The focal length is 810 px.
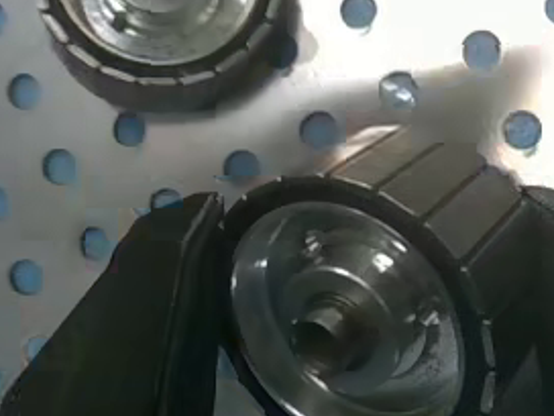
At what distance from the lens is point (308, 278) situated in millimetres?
94

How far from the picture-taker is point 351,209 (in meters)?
0.091

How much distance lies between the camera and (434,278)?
8.9cm

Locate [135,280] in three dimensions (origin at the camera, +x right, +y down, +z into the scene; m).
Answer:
(-0.015, 0.008, 0.084)

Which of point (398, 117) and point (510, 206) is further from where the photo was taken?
point (398, 117)

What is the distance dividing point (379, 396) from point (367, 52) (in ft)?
0.189

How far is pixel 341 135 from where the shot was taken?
13.1 cm

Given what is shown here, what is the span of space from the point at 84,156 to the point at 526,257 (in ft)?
0.254

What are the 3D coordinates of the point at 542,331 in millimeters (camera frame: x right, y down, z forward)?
(33, 15, 99)

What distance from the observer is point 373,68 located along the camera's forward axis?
0.425 feet

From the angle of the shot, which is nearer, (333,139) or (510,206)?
(510,206)

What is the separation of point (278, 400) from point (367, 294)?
0.021 metres

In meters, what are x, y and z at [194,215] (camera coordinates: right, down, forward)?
(-0.010, 0.001, 0.099)

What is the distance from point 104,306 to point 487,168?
0.057m

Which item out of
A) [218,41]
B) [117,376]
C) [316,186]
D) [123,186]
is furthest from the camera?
[123,186]

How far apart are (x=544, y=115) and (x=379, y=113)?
26 millimetres

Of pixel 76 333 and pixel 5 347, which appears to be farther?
pixel 5 347

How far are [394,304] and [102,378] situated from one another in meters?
0.035

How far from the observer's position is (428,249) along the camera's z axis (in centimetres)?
8.7

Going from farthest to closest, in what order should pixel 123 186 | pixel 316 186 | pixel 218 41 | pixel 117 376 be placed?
pixel 123 186 > pixel 218 41 > pixel 316 186 > pixel 117 376

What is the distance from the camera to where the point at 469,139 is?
128 mm

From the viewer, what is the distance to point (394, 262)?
3.56 inches

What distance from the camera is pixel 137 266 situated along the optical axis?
0.086 meters
